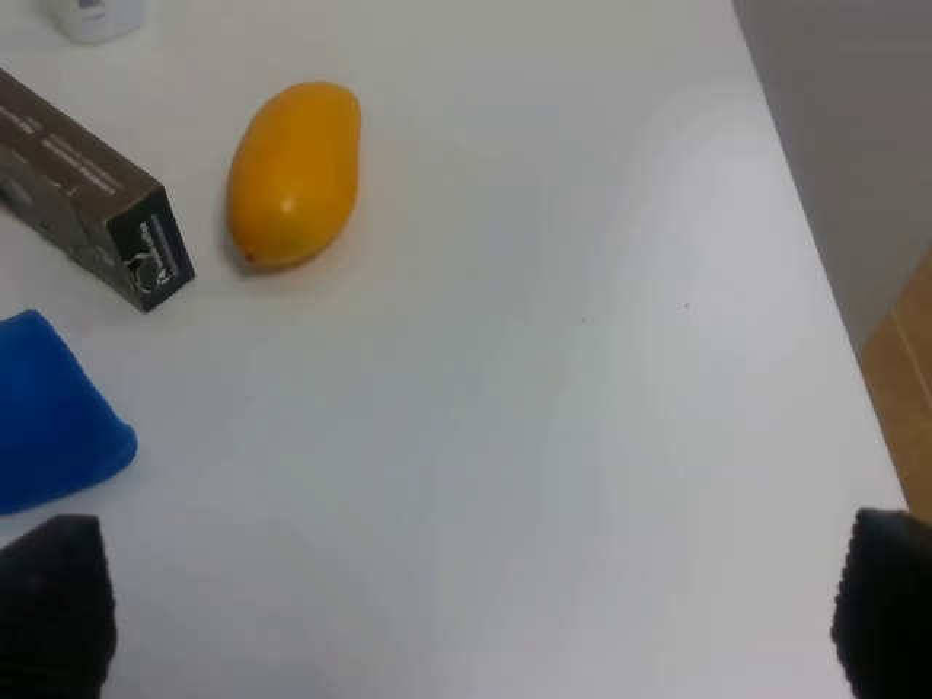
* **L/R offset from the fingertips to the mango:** left: 8.8cm
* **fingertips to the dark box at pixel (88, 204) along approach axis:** 30.3cm
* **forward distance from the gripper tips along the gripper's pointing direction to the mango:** 34.1cm
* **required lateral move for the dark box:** left
